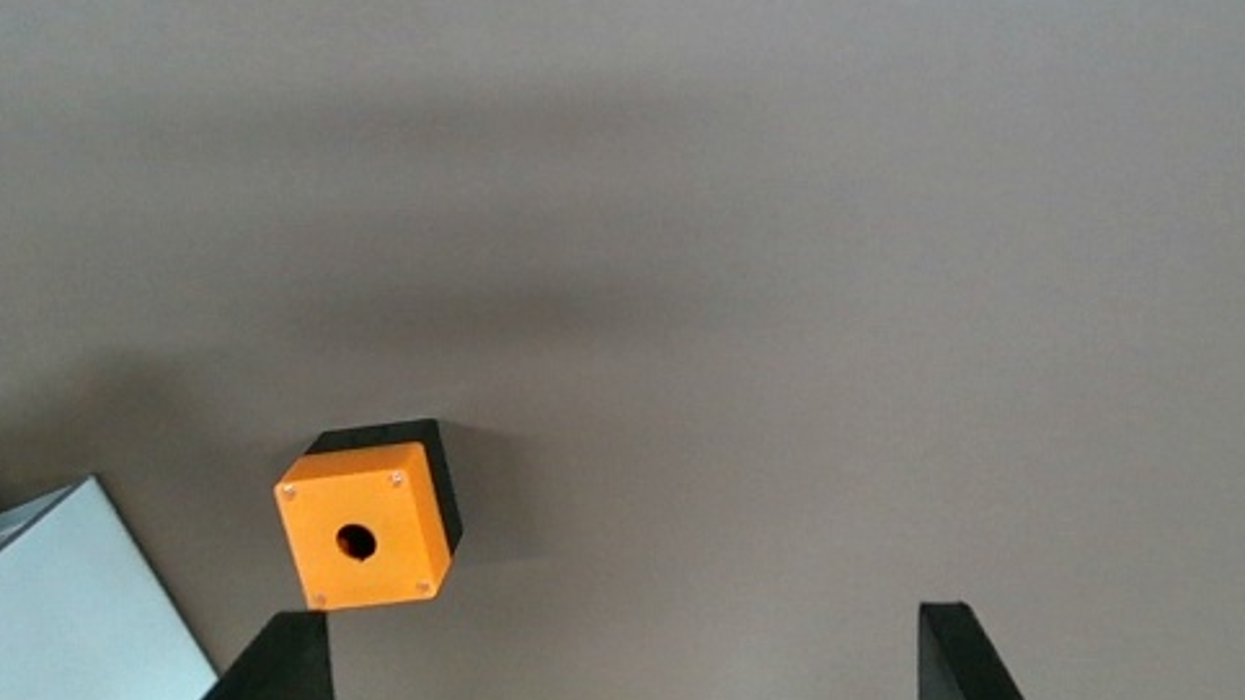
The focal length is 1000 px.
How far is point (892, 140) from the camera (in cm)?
52.3
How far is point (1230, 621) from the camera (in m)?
0.596
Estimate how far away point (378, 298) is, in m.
0.554
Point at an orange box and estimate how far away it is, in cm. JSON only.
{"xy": [368, 525], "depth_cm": 52.4}
